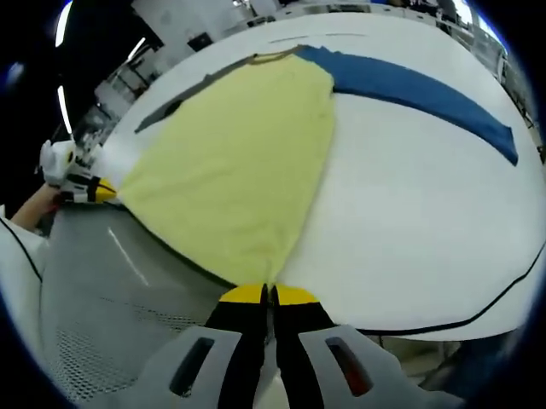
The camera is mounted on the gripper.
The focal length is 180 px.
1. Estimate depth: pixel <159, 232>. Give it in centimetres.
18.5 centimeters
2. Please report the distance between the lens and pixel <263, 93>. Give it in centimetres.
23.0 centimeters
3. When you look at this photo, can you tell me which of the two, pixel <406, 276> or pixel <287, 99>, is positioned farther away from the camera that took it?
Pixel <287, 99>
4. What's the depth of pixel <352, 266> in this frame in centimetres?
10.7 centimeters
